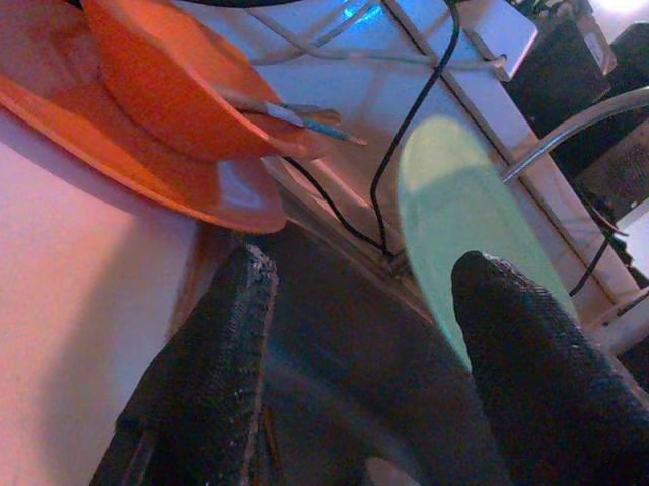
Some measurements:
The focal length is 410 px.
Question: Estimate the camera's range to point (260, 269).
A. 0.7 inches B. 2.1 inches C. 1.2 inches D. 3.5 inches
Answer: D

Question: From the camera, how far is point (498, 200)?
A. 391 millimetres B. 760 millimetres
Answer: A

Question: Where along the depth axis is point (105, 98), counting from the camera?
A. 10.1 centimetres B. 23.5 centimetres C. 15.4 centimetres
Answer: B

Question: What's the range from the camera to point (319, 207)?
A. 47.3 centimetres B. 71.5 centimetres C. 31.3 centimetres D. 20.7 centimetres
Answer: A

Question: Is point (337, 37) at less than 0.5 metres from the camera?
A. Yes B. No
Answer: A

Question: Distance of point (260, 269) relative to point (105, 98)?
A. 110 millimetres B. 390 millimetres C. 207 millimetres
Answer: C

